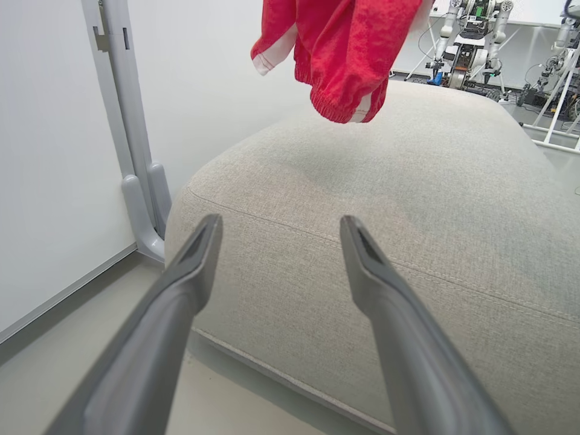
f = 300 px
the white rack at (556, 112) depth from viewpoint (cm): 236.7
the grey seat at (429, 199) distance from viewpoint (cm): 35.3
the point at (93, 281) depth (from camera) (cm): 66.7
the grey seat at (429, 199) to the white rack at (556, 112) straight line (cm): 293.5
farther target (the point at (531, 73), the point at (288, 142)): point at (531, 73)
